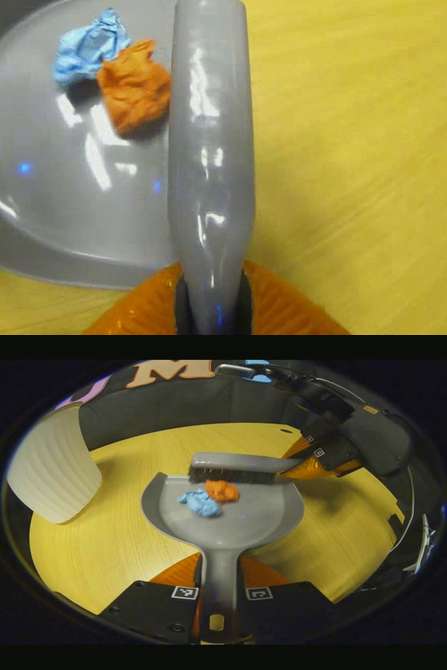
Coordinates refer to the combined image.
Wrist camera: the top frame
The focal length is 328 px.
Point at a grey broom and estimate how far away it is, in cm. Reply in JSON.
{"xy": [211, 131], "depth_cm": 11.5}
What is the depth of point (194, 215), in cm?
10.8
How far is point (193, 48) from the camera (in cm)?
12.4
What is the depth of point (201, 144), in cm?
11.4
